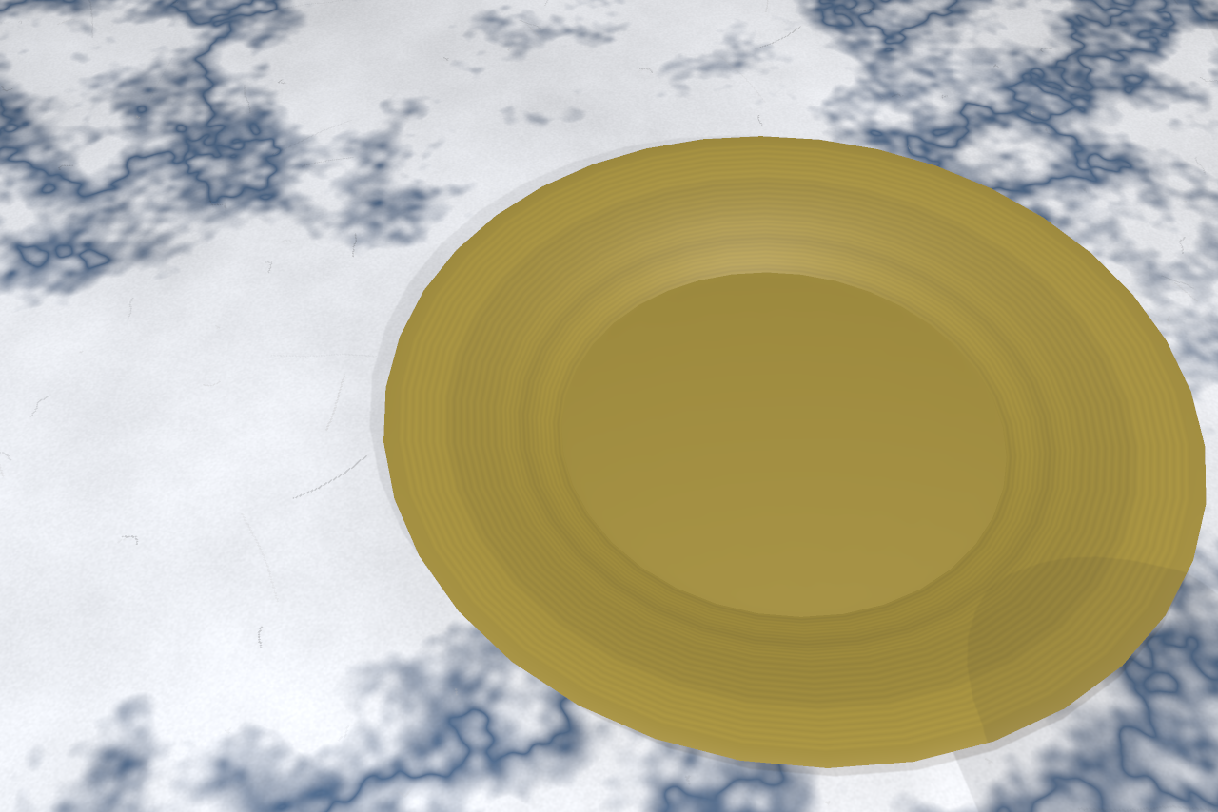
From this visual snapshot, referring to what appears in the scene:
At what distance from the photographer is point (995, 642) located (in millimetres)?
252

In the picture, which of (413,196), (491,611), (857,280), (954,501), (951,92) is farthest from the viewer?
(951,92)

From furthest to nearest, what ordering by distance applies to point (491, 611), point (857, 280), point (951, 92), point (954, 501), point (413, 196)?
point (951, 92), point (413, 196), point (857, 280), point (954, 501), point (491, 611)

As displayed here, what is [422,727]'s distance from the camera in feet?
0.834

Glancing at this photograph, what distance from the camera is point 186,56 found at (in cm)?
39.7

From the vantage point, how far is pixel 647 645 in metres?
0.252

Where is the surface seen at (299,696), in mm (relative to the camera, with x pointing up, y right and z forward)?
(-57, -61, 258)

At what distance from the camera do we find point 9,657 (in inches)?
10.40

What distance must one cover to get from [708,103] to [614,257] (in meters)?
0.081

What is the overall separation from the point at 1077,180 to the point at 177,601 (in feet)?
0.839

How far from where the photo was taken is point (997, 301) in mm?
314

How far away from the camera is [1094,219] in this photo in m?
0.348

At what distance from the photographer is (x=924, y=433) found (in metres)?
0.296

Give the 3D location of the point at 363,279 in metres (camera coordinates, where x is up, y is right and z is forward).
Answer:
(0.032, -0.062, 0.334)

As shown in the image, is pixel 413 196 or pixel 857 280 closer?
pixel 857 280

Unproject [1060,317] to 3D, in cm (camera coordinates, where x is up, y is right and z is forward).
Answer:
(2.1, 10.6, 30.8)

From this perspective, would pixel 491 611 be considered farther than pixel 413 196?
No

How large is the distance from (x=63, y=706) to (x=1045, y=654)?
0.624ft

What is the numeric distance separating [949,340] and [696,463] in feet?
0.238

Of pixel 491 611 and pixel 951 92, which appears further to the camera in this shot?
pixel 951 92

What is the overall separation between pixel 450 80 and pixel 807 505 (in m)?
0.182

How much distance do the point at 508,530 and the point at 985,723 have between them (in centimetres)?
10.0

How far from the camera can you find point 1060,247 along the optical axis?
0.318 meters
